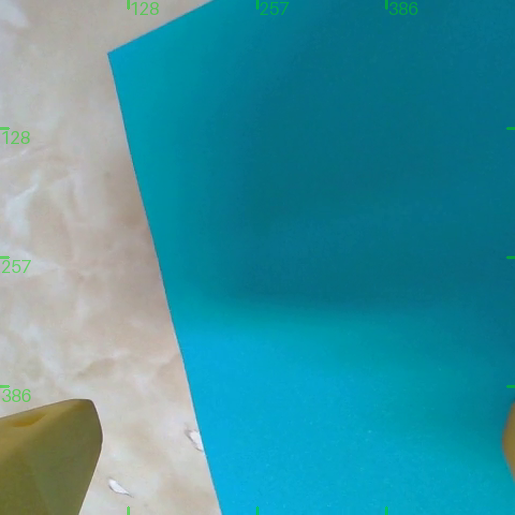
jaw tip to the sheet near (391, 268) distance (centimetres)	3.9
